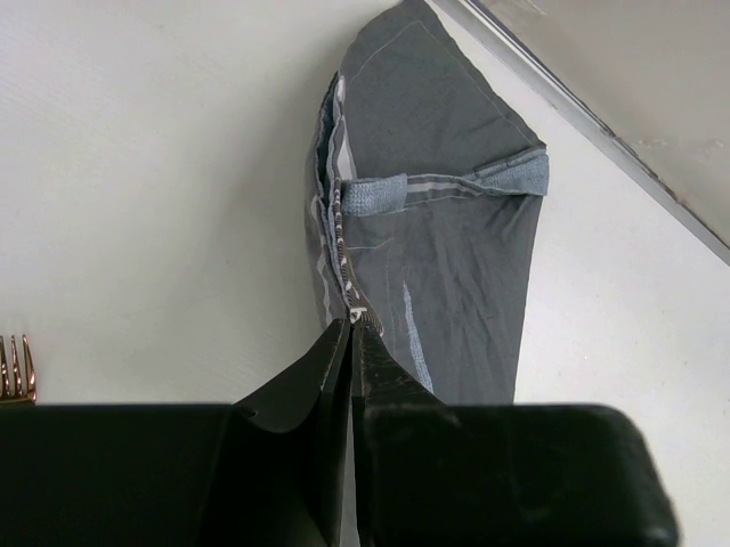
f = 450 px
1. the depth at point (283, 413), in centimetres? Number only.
7
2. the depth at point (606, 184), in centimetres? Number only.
47
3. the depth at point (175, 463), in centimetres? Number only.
3
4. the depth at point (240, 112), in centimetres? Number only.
32
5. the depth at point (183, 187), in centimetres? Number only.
30
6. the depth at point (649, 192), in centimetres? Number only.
51
